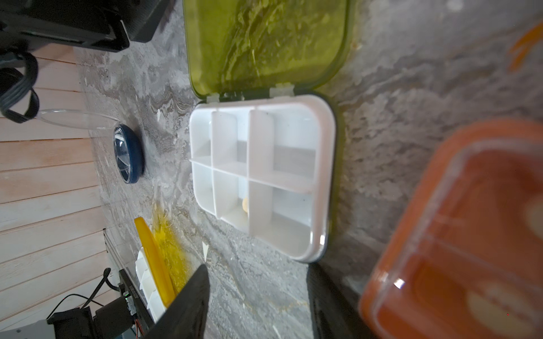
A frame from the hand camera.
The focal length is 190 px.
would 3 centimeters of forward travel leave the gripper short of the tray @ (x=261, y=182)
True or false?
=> False.
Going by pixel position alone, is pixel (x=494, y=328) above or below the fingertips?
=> Below.
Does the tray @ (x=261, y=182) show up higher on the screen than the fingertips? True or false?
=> True.
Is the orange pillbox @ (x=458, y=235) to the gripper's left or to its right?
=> Right.
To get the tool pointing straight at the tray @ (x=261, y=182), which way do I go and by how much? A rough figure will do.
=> Left: 0 centimeters and up: 4 centimeters.
